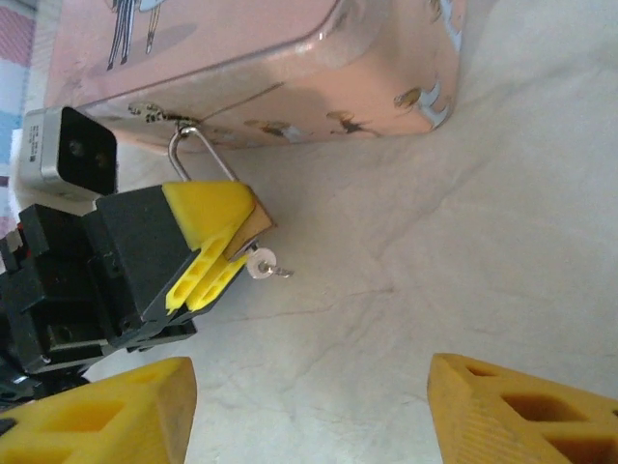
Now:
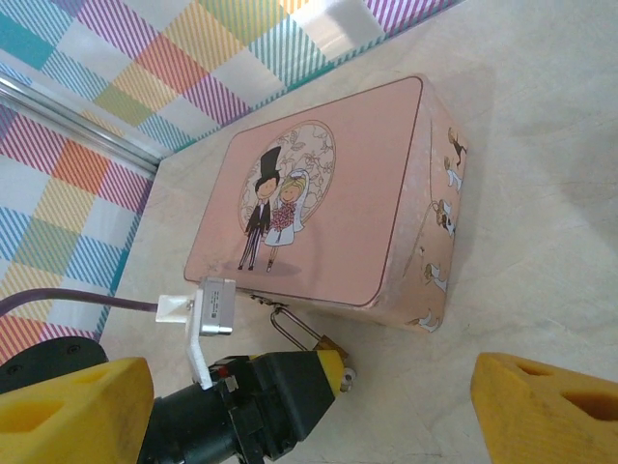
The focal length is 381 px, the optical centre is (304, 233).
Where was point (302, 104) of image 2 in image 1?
out of view
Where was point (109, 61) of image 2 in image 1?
out of view
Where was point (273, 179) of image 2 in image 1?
out of view
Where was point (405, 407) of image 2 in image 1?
[344, 235]
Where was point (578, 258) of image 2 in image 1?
out of view
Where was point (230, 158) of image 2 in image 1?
out of view
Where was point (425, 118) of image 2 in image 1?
out of view
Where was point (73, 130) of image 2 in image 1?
out of view
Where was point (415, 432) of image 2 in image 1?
[358, 265]
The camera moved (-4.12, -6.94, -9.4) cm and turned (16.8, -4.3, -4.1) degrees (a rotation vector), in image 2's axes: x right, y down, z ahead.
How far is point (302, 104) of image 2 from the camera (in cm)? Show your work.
In image 1: out of view, so can't triangulate
Estimated depth ≈ 52.5 cm
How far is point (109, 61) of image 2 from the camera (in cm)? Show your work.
In image 1: out of view, so can't triangulate
Estimated depth ≈ 60.7 cm
